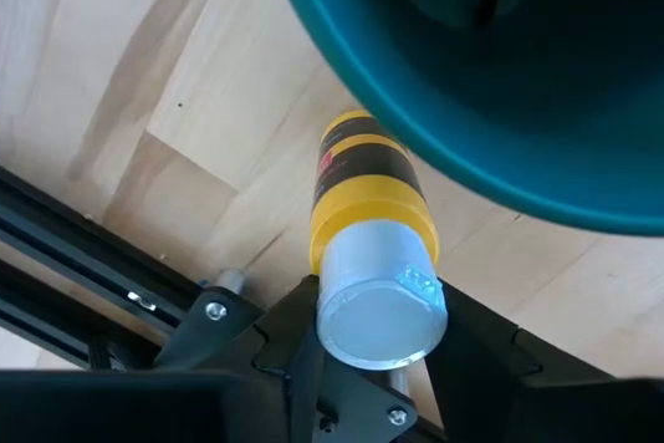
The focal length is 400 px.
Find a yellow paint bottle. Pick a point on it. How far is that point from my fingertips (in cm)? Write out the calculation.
Where the fingertips would meet: at (370, 293), depth ≈ 11.0 cm
Yellow paint bottle: at (374, 249), depth ≈ 8.3 cm
Ahead = object depth − fingertip depth = 8.3 − 11.0 = -2.7 cm
Right of the fingertips ≈ -0.2 cm
Down from the fingertips ≈ -1.4 cm
Total distance = √(ahead² + right² + down²) = √((-2.7)² + (-0.2)² + (-1.4)²) = 3.0 cm
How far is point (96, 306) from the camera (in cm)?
21.8
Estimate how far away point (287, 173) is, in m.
0.174
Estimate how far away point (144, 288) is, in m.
0.187
